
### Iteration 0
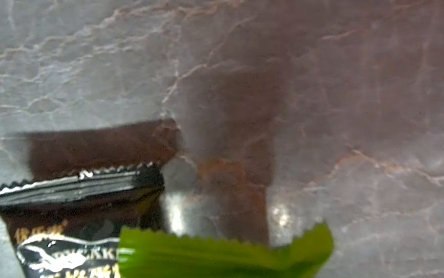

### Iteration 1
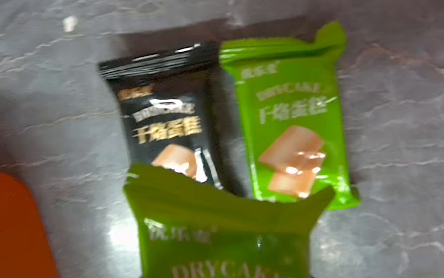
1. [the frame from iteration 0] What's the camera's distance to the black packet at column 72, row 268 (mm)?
109
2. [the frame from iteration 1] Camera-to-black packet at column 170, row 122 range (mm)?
149
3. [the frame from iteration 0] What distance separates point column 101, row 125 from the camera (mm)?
108
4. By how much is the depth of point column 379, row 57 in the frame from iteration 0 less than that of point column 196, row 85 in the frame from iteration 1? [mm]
42
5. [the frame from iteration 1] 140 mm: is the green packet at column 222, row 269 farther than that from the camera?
no
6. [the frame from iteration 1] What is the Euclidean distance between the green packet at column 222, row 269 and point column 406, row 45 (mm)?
124
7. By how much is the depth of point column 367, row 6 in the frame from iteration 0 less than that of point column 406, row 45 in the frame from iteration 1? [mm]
48
